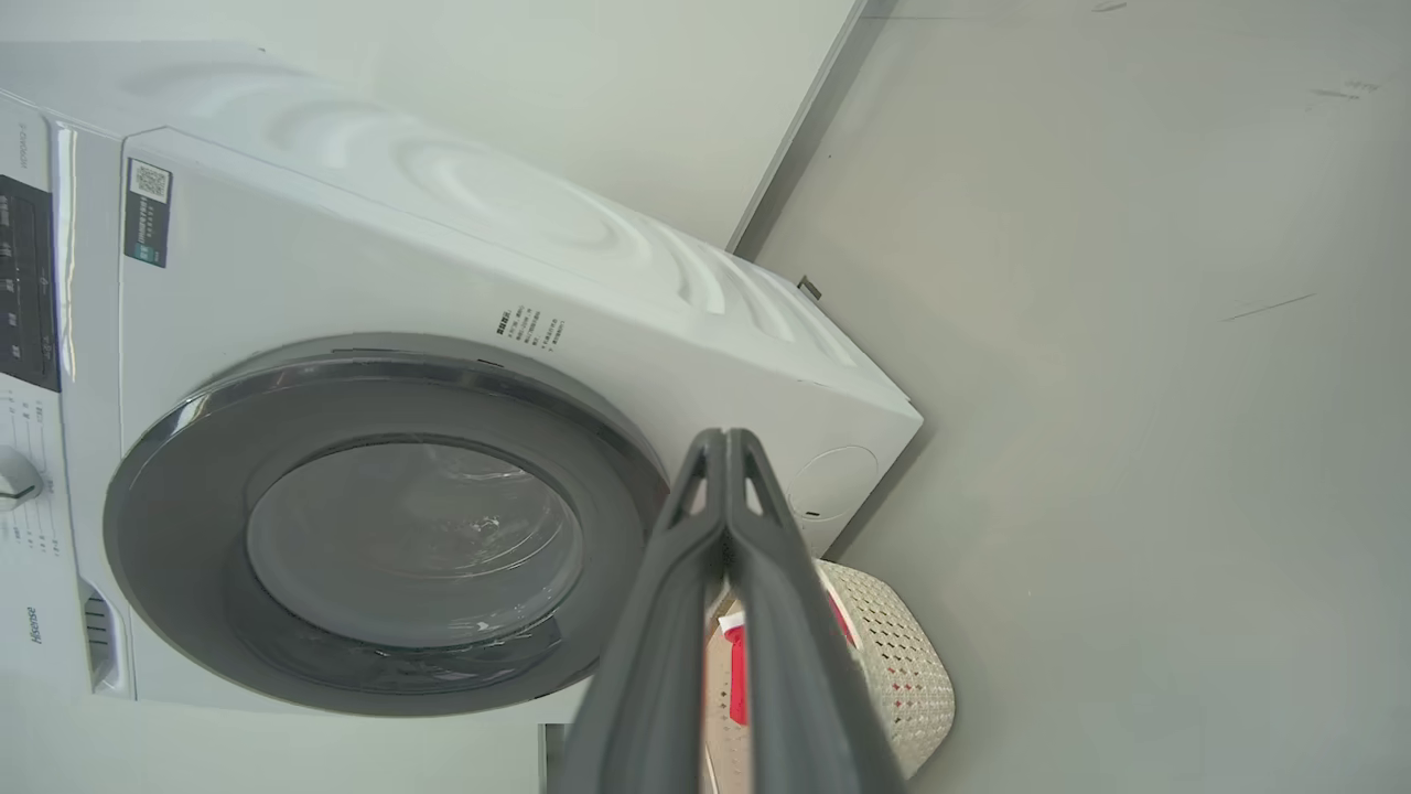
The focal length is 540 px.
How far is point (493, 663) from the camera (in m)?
0.599
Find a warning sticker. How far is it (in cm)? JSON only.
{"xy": [536, 329], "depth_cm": 42.1}
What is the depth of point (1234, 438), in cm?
38.0
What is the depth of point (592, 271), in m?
0.467
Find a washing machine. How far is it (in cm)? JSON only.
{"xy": [375, 362], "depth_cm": 36.6}
